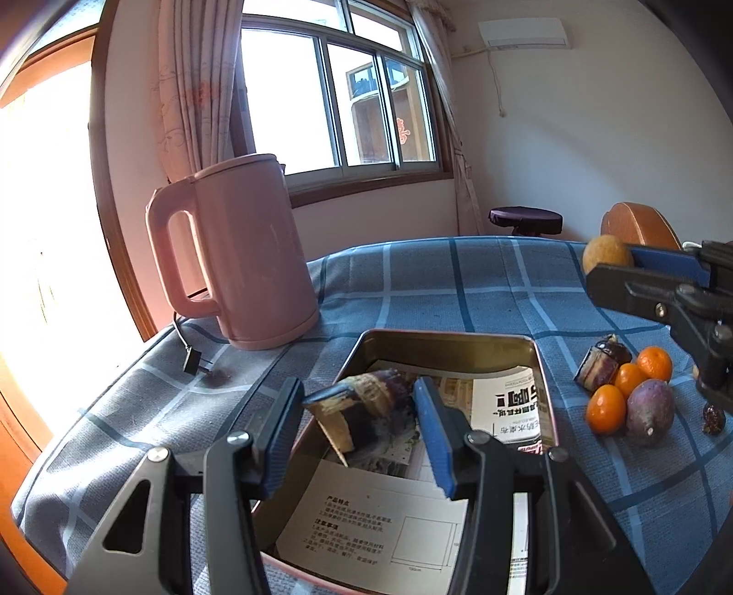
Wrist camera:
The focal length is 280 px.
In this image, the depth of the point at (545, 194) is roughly 187cm.
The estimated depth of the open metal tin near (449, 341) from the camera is 23cm.
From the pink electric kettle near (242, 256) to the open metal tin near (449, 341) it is 23cm.
